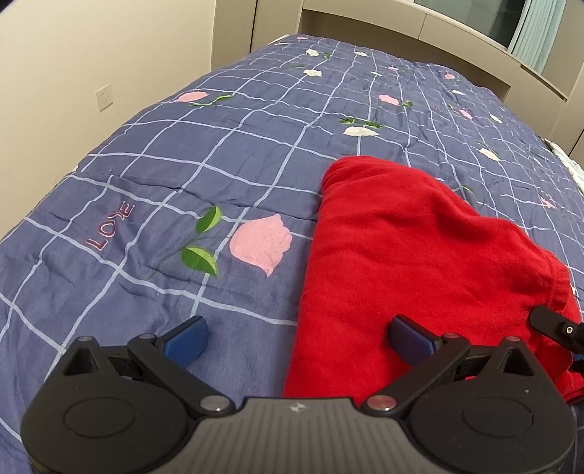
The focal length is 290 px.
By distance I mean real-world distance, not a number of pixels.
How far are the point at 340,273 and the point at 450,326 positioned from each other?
2.79 inches

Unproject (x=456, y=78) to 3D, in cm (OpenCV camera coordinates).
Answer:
(62.7, -62.7, 83.9)

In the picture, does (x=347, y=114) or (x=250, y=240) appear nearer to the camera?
(x=250, y=240)

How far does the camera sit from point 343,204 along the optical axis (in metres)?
0.18

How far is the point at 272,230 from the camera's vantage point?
19.8cm

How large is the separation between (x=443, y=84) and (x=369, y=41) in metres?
0.95

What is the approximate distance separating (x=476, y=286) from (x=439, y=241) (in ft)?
0.13

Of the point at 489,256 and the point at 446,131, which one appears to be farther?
the point at 446,131

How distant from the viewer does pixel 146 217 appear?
192mm

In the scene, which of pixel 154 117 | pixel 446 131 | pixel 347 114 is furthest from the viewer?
pixel 446 131

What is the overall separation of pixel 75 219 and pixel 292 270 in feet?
0.57

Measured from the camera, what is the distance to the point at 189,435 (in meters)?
0.05

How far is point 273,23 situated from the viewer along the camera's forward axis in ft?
4.32

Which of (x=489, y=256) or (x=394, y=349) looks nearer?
(x=394, y=349)

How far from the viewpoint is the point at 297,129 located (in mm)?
308

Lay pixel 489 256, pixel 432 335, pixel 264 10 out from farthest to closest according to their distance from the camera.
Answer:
pixel 264 10 > pixel 489 256 > pixel 432 335

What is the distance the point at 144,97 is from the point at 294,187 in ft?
4.23

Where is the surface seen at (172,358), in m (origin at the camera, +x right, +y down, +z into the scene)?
(-0.047, 0.047, 0.097)

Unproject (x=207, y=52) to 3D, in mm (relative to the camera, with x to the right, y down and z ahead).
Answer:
(-531, -1167, 1452)

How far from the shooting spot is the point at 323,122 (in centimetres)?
33.8

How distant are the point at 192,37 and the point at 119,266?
1.64 meters

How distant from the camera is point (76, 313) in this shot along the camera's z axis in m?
0.13

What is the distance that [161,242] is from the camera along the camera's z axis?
18.0cm
